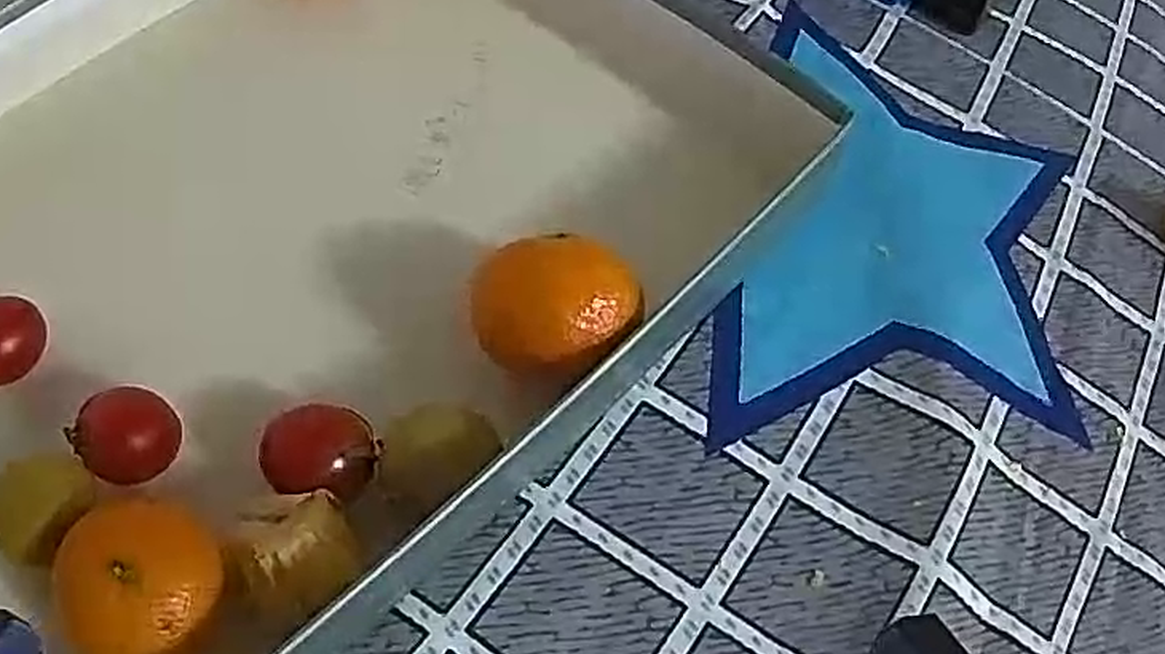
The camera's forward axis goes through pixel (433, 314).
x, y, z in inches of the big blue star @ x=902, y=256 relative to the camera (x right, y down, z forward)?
(5.1, -0.9, 10.2)
